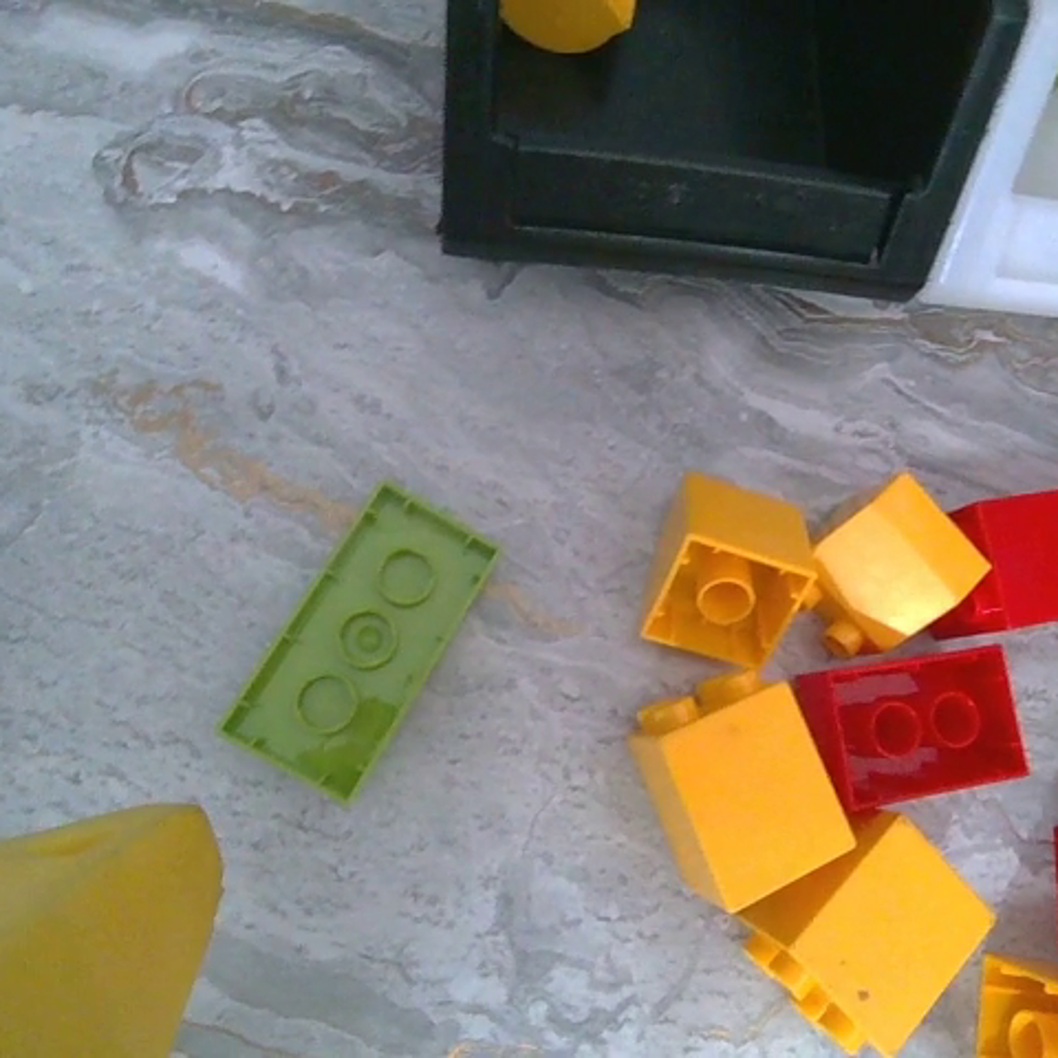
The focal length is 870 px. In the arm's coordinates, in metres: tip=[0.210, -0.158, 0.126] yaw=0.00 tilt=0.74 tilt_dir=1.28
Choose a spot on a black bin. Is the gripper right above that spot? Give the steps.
Black bin: pixel (668, 203)
Going straight down, the gripper lands at: (522, 801)
Gap right in the picture ~ 0.024 m
Gap up in the picture ~ 0.133 m
Picture right, in the arm's axes = (cos(yaw), sin(yaw)) = (cos(0.00), sin(0.00)) = (1.000, 0.000)
Picture up, in the arm's axes = (-sin(yaw), cos(yaw)) = (0.000, 1.000)
Move = gap right * picture right + gap up * picture up = 0.024 * (1.000, 0.000) + 0.133 * (0.000, 1.000) = (0.024, 0.133) m
New position = tip + move = (0.210, -0.158) + (0.024, 0.133) = (0.234, -0.025) m
Length of the move = sqrt(0.024**2 + 0.133**2) = 0.135 m
Lined up (within 0.02 m)? 0.135 >= 0.02, so no
